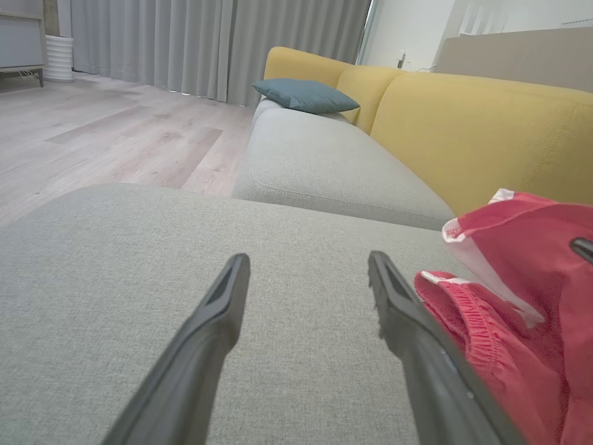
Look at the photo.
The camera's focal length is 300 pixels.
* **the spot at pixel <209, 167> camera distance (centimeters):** 162.0
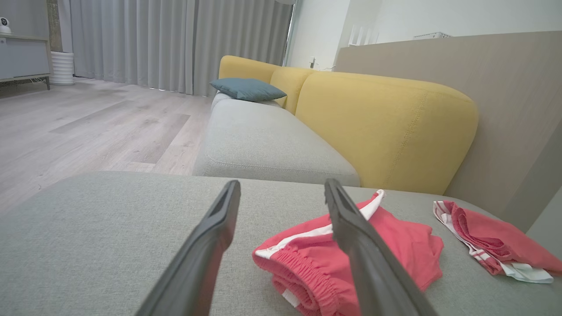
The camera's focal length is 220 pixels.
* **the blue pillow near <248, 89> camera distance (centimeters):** 166.2
